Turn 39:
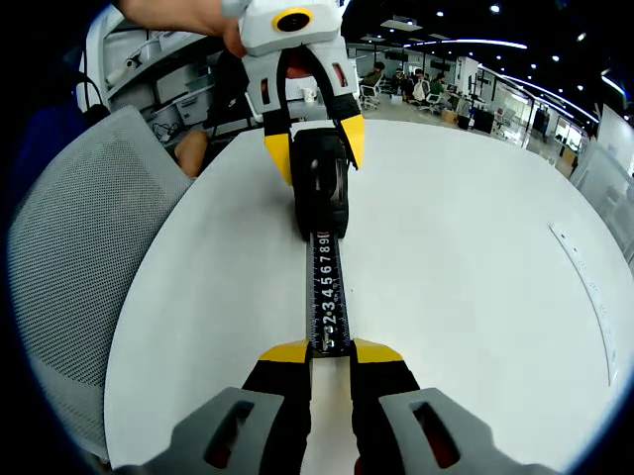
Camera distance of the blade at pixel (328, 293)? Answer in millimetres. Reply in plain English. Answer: It's 135 mm away.
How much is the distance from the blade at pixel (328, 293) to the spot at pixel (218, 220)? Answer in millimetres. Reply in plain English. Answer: Around 163 mm, point to point.
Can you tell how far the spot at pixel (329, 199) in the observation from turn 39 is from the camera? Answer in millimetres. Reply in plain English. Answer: I'd estimate 163 mm.
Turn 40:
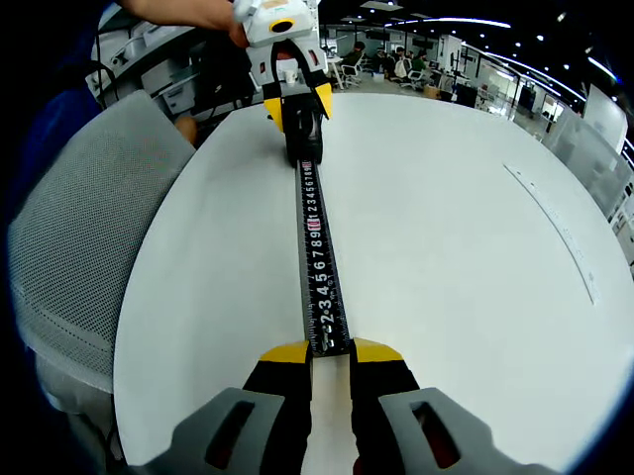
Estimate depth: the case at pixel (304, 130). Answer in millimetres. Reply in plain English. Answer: It's about 217 mm away.
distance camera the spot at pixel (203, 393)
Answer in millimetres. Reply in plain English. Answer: Estimated at 102 mm.
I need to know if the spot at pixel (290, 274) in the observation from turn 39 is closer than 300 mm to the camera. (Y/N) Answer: Y
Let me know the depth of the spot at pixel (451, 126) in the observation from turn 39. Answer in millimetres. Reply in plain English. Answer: Somewhere near 3037 mm.
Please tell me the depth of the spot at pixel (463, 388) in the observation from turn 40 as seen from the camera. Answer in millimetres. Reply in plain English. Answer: It's 95 mm away.
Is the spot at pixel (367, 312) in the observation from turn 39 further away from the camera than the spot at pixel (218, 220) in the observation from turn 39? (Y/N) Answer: N
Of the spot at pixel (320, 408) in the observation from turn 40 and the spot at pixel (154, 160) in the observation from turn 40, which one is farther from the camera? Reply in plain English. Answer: That would be the spot at pixel (154, 160) in the observation from turn 40.
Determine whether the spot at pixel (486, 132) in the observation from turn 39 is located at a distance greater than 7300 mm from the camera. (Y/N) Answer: N
